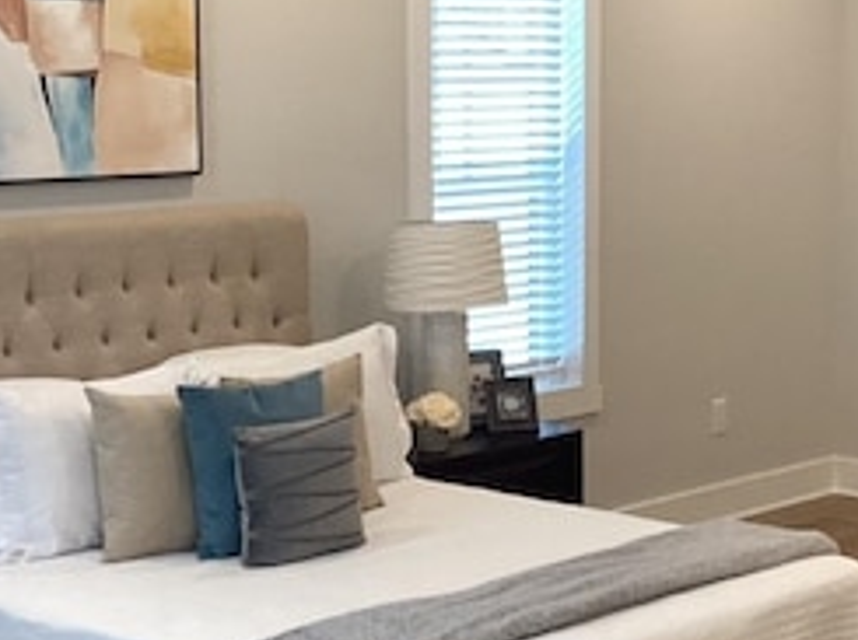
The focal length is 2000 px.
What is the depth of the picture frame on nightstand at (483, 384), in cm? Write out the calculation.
Opposite edges: (486, 349), (486, 429)
Real span ≈ 23.3 cm
Span in the image = 429 - 349 = 80 px
Distance = focal length * real span / span in the image = 2000 * 23.3 / 80 = 582.5 cm
